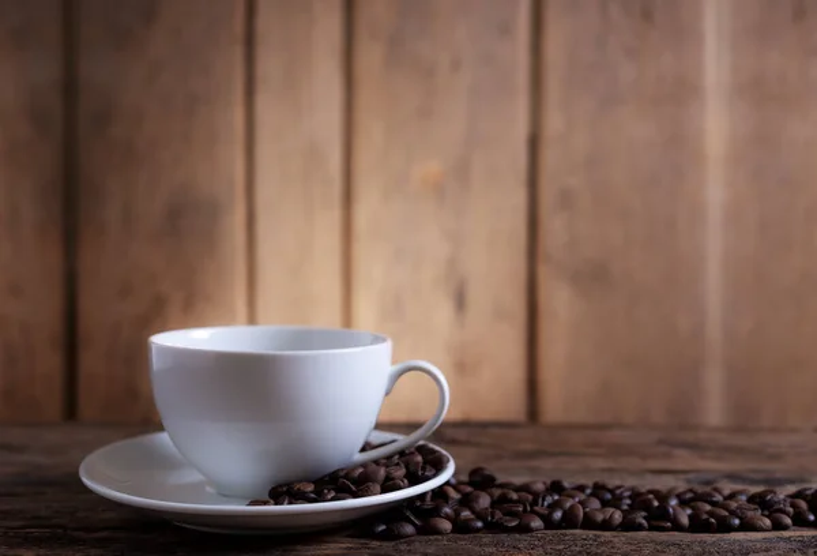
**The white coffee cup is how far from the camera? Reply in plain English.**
Depth: 51.0 centimetres.

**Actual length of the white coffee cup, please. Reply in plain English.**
Roughly 11.7 centimetres.

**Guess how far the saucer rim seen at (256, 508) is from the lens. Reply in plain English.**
About 47.3 centimetres from the camera.

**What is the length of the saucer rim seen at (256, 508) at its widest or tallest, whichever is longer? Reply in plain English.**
I'd put the saucer rim seen at (256, 508) at 13.6 centimetres.

